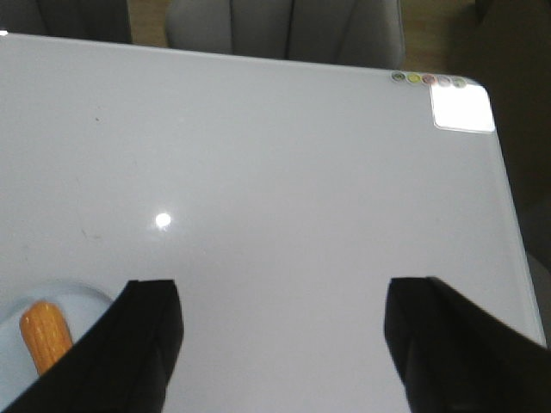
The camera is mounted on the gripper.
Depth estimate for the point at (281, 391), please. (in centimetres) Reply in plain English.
The distance from the camera to the point at (281, 391) is 50.5 cm.
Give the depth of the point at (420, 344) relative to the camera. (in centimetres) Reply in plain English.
From where the picture was taken, the point at (420, 344) is about 8.7 cm away.
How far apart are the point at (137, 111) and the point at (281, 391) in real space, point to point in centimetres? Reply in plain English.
The distance of the point at (137, 111) from the point at (281, 391) is about 48.5 cm.
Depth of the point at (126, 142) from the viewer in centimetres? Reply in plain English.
The distance from the camera to the point at (126, 142) comes out to 67.4 cm.
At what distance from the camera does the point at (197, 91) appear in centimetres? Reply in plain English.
Relative to the camera, the point at (197, 91) sits at a depth of 73.9 cm.
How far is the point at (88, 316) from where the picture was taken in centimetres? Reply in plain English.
The point at (88, 316) sits 53.5 cm from the camera.
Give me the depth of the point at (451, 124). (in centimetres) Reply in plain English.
The point at (451, 124) is at a depth of 73.6 cm.
